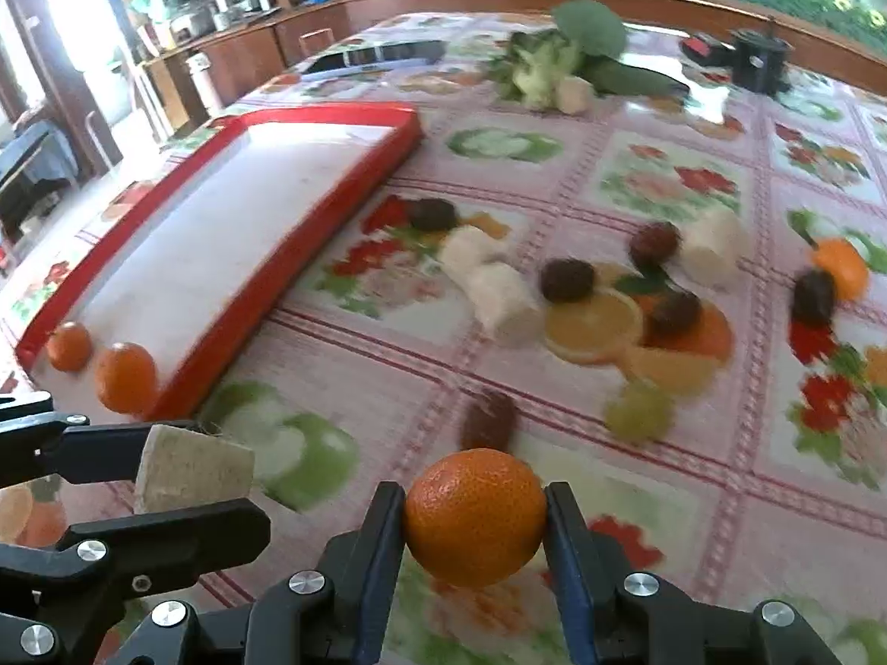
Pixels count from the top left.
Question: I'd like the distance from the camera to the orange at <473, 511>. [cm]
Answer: 10.0cm.

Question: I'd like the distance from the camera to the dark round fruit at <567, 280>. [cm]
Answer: 20.1cm.

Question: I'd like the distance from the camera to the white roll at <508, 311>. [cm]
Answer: 18.2cm.

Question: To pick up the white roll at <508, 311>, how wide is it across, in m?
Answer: 0.025m.

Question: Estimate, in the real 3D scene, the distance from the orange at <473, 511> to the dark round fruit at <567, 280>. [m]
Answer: 0.131m.

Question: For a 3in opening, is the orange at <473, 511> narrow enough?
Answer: Yep.

